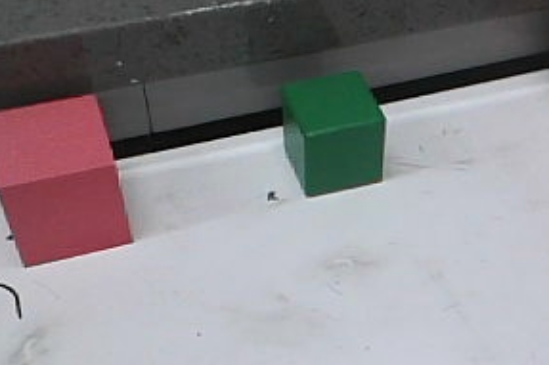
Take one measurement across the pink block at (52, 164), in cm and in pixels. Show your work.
True size: about 8.2 cm
Opposite edges: (39, 106), (73, 255)
Size in the image = sqrt((73 - 39)^2 + (255 - 106)^2) = 153 px
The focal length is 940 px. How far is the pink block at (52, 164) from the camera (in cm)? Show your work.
Depth = focal length * true size / size in the image = 940 * 8.2 / 153 = 50.4 cm
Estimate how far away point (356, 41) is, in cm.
56.6
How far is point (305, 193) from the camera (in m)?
0.555
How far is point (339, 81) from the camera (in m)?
0.549
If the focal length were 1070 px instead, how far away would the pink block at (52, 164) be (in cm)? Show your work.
Depth = focal length * true size / size in the image = 1070 * 8.2 / 153 = 57.3 cm
